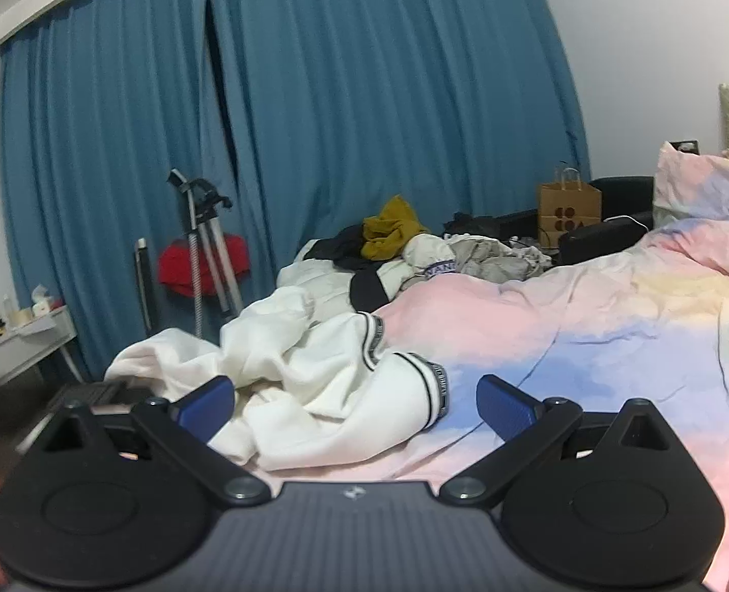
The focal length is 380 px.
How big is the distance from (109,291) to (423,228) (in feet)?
4.90

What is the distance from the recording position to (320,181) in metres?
1.62

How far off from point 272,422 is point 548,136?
1975mm

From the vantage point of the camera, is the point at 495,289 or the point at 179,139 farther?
the point at 179,139

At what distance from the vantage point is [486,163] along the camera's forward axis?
170.6 cm

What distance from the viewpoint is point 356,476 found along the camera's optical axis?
1.140ft

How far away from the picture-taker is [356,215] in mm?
1675

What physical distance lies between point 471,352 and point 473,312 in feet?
0.35

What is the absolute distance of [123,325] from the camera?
1.60m

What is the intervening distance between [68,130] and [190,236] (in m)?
1.02

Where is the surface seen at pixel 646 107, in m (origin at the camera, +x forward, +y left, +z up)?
(1.205, -1.289, 0.849)

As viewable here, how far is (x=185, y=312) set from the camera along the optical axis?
160.6cm

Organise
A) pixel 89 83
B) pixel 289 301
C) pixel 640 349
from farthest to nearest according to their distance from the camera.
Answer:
pixel 89 83
pixel 289 301
pixel 640 349

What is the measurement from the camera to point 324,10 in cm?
143.2

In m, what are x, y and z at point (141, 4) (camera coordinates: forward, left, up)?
(1.269, 1.152, 1.517)

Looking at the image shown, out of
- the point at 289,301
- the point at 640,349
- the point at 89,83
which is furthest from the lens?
the point at 89,83

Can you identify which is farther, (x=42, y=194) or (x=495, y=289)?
(x=42, y=194)

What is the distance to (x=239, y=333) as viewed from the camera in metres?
0.45

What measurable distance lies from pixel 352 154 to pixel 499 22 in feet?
3.74

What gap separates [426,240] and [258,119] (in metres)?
0.94

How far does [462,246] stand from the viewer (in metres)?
1.27

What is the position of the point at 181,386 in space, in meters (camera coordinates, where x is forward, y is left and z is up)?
(0.430, 0.230, -0.115)

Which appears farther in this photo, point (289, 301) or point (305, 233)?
point (305, 233)
